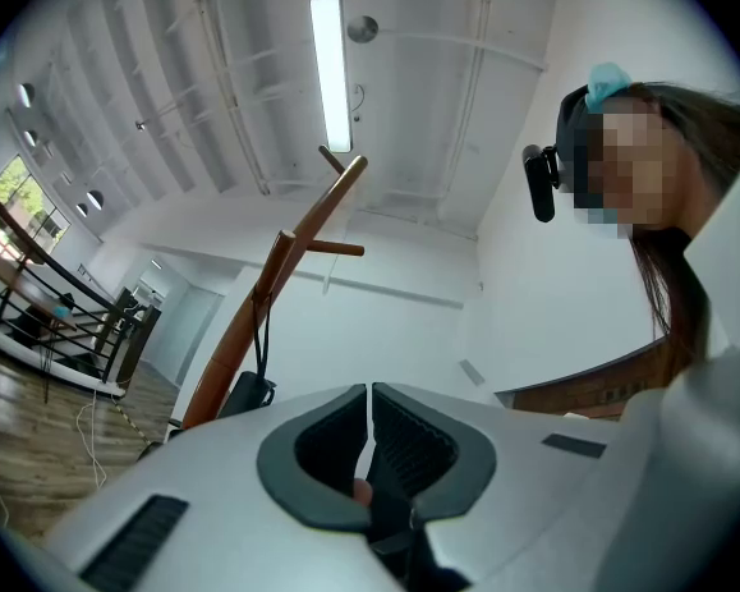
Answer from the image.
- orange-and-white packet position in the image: not in view
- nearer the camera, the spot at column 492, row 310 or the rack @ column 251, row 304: the rack @ column 251, row 304
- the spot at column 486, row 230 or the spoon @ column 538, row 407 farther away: no spoon visible
